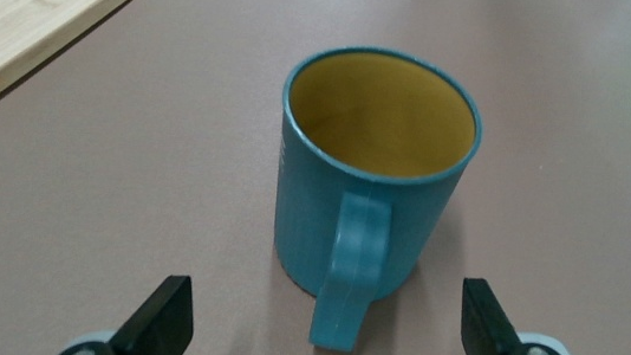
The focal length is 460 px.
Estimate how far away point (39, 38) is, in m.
0.29
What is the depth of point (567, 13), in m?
0.54
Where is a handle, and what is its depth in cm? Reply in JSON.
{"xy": [360, 244], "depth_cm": 15.2}
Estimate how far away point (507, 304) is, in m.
0.23
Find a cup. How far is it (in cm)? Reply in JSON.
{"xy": [382, 129], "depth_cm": 23.2}
